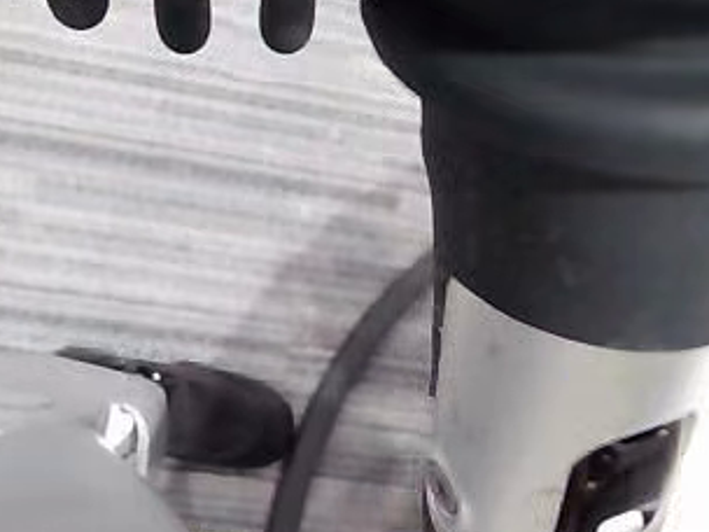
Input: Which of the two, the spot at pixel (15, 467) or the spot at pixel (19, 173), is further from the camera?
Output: the spot at pixel (19, 173)
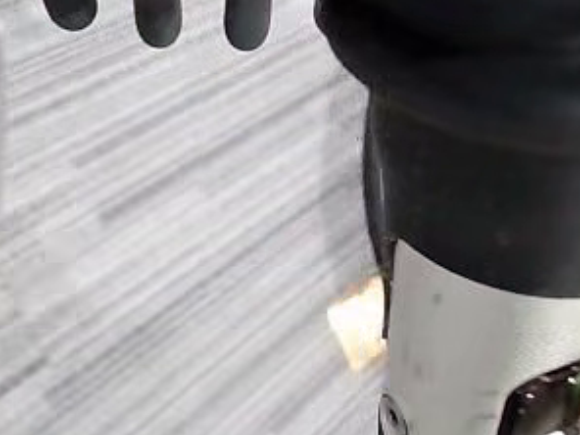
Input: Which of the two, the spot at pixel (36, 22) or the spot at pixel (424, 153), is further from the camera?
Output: the spot at pixel (36, 22)
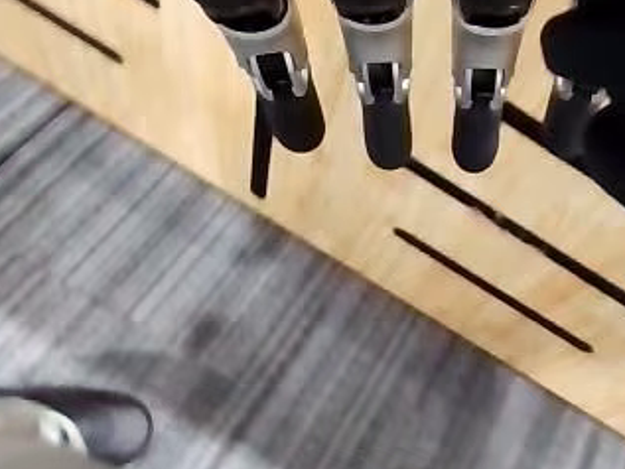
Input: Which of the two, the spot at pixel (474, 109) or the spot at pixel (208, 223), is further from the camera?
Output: the spot at pixel (208, 223)
